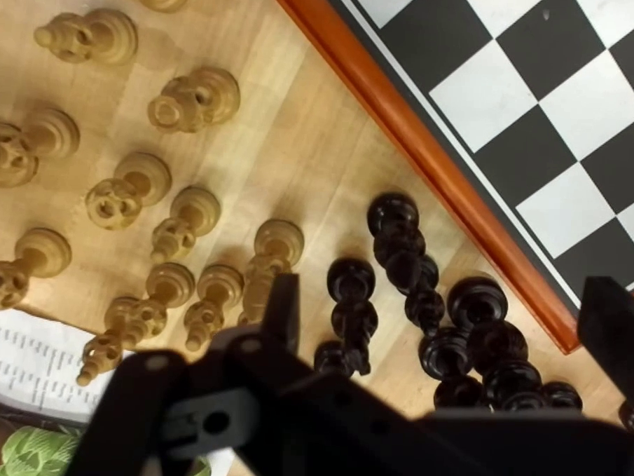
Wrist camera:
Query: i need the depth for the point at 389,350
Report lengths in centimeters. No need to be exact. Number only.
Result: 34
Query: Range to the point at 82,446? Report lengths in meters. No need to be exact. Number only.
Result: 0.09
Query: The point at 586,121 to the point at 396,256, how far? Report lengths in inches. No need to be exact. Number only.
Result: 5
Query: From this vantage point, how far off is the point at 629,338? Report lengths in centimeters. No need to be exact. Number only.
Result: 13
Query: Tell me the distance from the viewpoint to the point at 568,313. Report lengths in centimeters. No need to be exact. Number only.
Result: 30
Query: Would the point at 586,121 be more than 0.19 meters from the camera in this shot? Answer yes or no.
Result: yes
